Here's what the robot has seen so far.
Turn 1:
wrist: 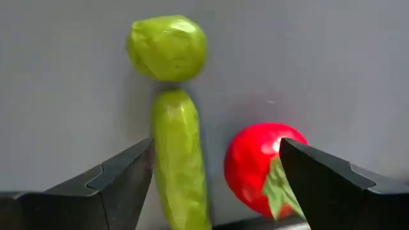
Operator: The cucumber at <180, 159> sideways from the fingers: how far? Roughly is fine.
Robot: 1 inch to the left.
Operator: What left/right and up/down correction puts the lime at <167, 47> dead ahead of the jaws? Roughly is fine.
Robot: 1 inch to the left, then 2 inches up.
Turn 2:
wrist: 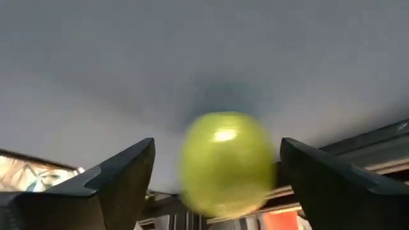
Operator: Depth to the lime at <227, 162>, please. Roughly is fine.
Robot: ~4 inches.
